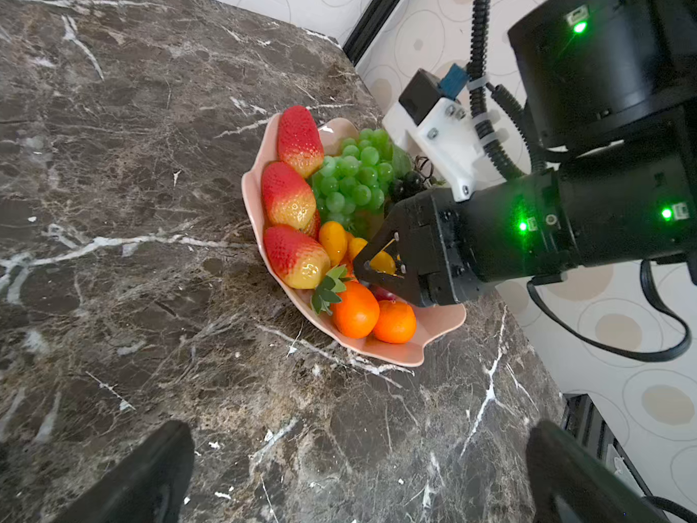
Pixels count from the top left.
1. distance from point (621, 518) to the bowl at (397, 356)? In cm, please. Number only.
21
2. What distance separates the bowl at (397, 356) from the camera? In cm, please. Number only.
27
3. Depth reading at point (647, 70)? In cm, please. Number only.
13
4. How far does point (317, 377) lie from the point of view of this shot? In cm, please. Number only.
30
